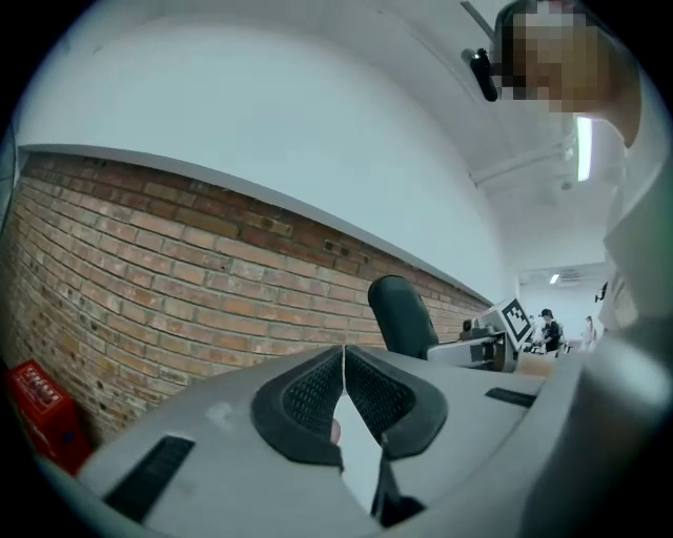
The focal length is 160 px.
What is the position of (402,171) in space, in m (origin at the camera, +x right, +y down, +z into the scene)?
(0.313, -0.489, 0.698)

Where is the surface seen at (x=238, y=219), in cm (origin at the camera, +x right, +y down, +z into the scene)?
(-33.9, -16.7, 46.8)

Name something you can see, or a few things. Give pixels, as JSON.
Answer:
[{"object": "glasses case", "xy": [404, 313]}]

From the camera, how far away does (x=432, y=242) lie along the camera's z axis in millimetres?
769

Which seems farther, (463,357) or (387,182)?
(387,182)

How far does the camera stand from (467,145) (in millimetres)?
1322

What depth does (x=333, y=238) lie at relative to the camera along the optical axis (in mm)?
640

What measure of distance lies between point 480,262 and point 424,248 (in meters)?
1.058

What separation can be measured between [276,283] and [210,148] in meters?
0.463

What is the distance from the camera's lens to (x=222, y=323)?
16.56 inches

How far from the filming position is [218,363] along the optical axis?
1.294 feet

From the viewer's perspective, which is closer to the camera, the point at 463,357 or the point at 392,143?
the point at 463,357

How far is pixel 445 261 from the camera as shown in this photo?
83.0 cm

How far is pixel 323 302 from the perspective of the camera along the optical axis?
596 millimetres

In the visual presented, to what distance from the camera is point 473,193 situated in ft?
4.586

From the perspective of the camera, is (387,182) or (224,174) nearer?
(224,174)

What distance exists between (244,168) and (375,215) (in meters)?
0.459

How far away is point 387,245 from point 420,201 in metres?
0.362
